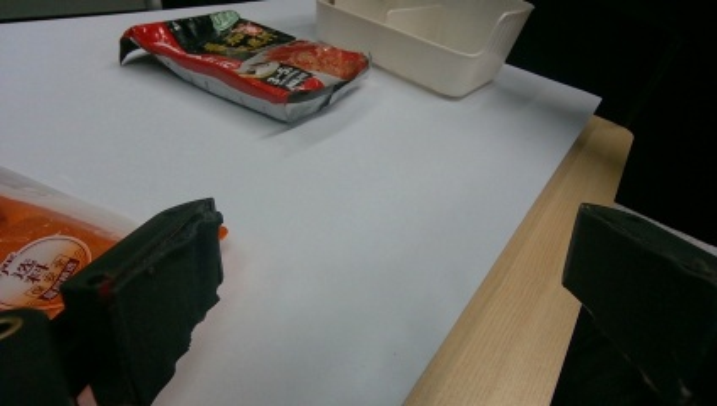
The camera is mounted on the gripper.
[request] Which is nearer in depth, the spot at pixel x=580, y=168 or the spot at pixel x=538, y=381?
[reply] The spot at pixel x=538, y=381
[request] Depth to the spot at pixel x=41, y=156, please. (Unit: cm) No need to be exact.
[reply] About 23 centimeters
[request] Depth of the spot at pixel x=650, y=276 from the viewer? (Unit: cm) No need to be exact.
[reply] About 7 centimeters
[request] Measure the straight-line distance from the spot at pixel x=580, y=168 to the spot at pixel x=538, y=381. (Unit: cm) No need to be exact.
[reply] About 27 centimeters
